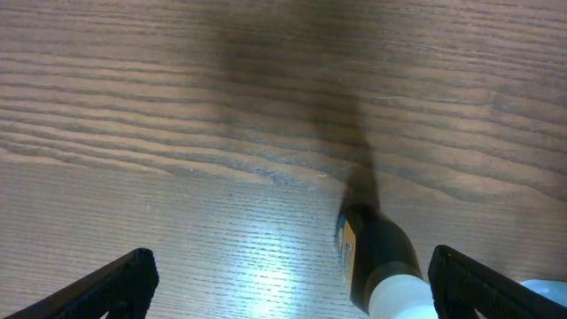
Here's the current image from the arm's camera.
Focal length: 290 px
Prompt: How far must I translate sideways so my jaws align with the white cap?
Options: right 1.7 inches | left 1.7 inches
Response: right 1.7 inches

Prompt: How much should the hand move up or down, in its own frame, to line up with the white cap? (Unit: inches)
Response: Down 0.8 inches

